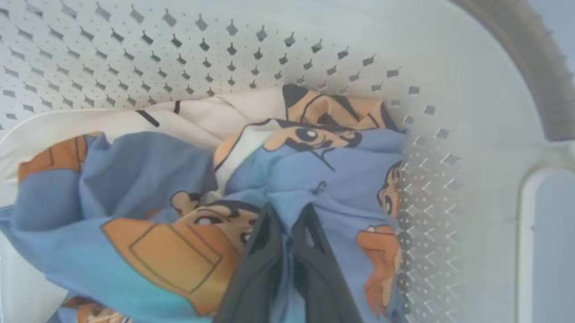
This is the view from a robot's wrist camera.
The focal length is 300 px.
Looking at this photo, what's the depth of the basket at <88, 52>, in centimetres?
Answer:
That's 12.5cm.
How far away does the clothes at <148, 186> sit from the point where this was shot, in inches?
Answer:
4.4in from the camera.
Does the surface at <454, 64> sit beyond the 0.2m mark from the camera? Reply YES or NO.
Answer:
NO
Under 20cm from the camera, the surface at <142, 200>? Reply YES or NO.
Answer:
YES
